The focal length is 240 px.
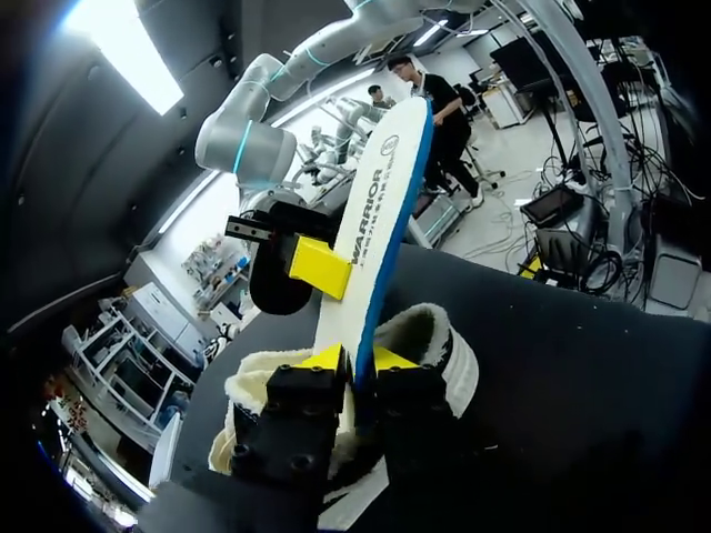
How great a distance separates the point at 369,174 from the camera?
117 millimetres

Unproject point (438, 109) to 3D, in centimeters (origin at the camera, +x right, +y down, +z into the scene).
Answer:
(64.1, -121.3, 151.4)

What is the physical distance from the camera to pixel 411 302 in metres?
0.238

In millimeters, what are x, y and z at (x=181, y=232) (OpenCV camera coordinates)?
(-3489, -565, 3678)

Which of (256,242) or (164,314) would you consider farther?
(164,314)

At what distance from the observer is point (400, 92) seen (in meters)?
4.139

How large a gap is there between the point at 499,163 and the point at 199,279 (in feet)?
16.926

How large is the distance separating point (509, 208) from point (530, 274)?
84.6 centimetres

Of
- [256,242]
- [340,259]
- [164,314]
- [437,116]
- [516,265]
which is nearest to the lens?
[340,259]

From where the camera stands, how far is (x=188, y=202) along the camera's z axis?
3621 millimetres

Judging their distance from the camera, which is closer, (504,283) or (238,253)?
(504,283)

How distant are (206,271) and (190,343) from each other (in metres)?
1.444

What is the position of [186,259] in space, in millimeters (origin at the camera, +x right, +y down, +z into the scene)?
(-3398, -36, 3751)

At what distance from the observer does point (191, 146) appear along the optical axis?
3248 millimetres

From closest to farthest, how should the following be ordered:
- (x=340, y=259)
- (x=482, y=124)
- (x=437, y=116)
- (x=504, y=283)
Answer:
(x=340, y=259), (x=504, y=283), (x=437, y=116), (x=482, y=124)

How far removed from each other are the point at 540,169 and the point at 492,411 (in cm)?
225.0

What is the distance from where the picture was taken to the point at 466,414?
0.112 m

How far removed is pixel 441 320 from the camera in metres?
0.119

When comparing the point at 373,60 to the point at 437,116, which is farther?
the point at 373,60

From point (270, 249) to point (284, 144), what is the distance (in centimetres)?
20.8

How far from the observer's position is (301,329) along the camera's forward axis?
36.1 cm

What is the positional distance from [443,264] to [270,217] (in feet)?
0.608

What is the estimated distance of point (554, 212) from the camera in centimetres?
64.3
